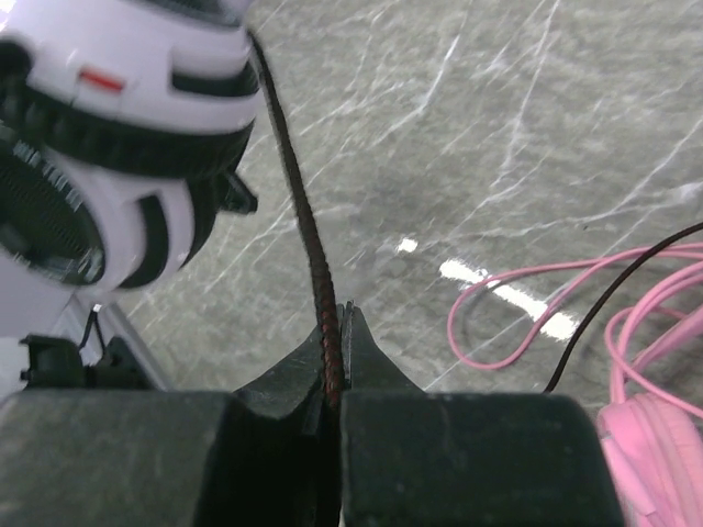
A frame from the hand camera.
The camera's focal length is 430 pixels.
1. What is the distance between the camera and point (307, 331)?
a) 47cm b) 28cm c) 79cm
a
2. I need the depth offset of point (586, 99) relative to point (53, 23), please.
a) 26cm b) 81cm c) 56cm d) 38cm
a
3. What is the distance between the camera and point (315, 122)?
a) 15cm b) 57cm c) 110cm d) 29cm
b
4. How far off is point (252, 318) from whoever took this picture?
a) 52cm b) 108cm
a
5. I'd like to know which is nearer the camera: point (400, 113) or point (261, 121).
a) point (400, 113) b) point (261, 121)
a
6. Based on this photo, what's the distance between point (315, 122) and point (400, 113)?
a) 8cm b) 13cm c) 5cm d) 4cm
b
